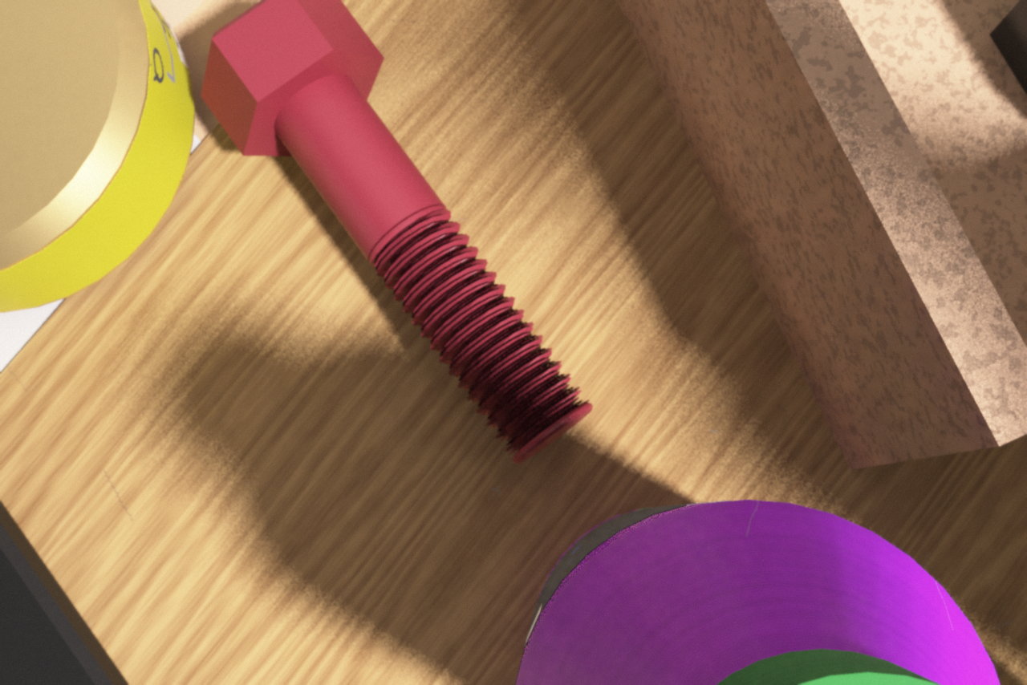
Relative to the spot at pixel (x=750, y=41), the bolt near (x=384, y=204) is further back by 37mm.
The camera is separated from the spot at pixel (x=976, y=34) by 229mm.
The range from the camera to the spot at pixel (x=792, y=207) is 183mm.
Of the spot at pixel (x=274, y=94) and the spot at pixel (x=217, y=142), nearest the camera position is the spot at pixel (x=274, y=94).
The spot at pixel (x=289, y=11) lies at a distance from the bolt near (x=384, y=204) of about 43mm.
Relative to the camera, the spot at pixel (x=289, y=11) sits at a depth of 207mm.
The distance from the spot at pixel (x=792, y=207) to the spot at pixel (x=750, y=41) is 31mm.
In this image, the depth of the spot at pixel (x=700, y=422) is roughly 221mm.
